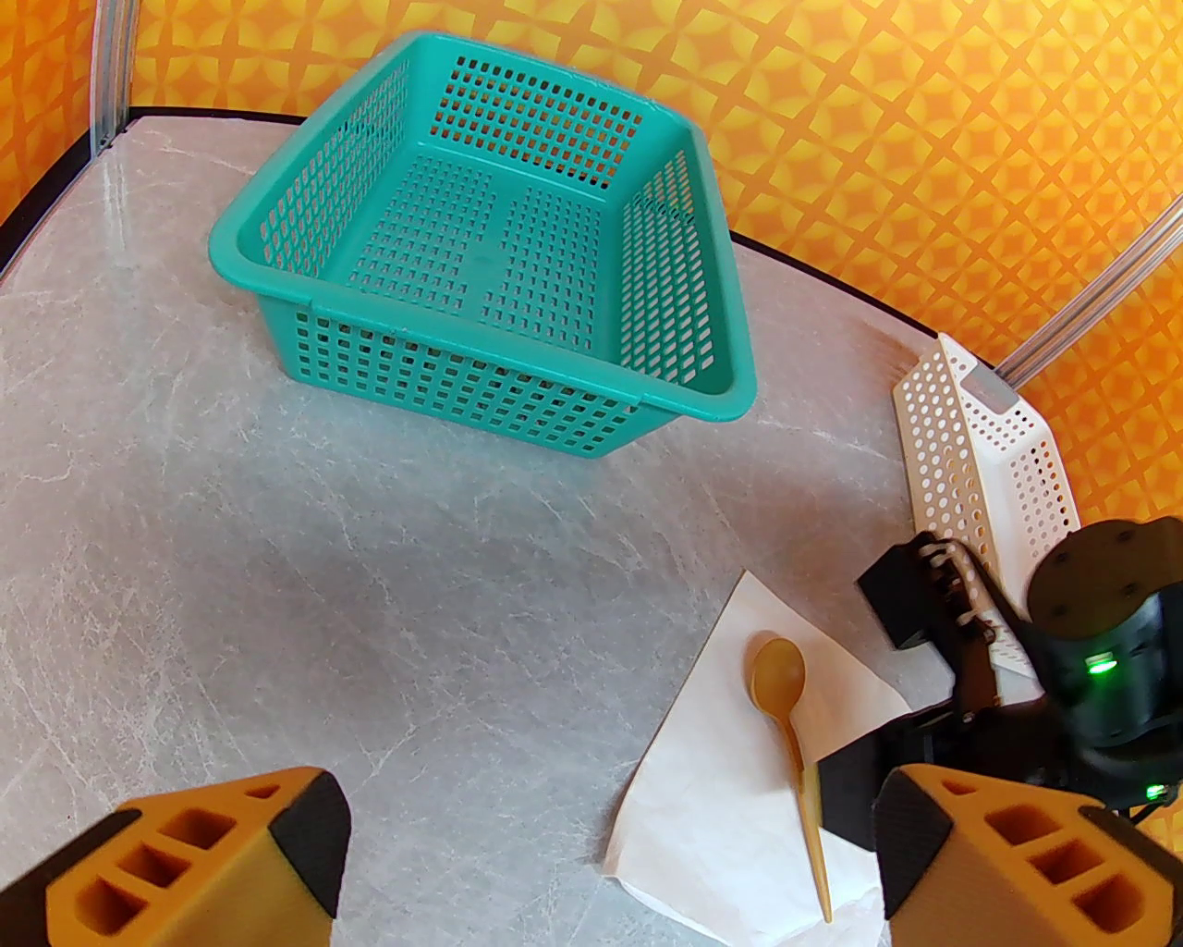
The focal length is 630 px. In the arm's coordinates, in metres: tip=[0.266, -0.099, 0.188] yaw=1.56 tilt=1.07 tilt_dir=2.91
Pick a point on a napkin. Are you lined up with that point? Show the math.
Napkin: at (708, 843)
Where the gripper would land, going straight down: (406, 807)
Offset right in the picture ≈ 0.148 m
Offset up in the picture ≈ -0.017 m
Picture right, in the arm's axes = (cos(yaw), sin(yaw)) = (cos(1.56), sin(1.56)) = (0.011, 1.000)
Picture up, in the arm's axes = (-sin(yaw), cos(yaw)) = (-1.000, 0.011)
Move = offset right · picture right + offset up · picture up = 0.148 · (0.011, 1.000) + (-0.017) · (-1.000, 0.011) = (0.019, 0.148) m
Goal = tip + move = (0.266, -0.099) + (0.019, 0.148) = (0.285, 0.049) m
Distance to move = √(0.019² + 0.148²) = 0.149 m
Lined up (within 0.02 m)? 0.149 ≥ 0.02, so no
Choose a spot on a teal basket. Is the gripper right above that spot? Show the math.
Teal basket: at (491, 238)
Where the gripper would land, going straight down: (406, 807)
Offset right in the picture ≈ 0.010 m
Offset up in the picture ≈ 0.375 m
Picture right, in the arm's axes = (cos(yaw), sin(yaw)) = (cos(1.56), sin(1.56)) = (0.011, 1.000)
Picture up, in the arm's axes = (-sin(yaw), cos(yaw)) = (-1.000, 0.011)
Move = offset right · picture right + offset up · picture up = 0.010 · (0.011, 1.000) + 0.375 · (-1.000, 0.011) = (-0.375, 0.014) m
Goal = tip + move = (0.266, -0.099) + (-0.375, 0.014) = (-0.109, -0.085) m
Distance to move = √((-0.375)² + 0.014²) = 0.375 m
Lined up (within 0.02 m)? 0.375 ≥ 0.02, so no
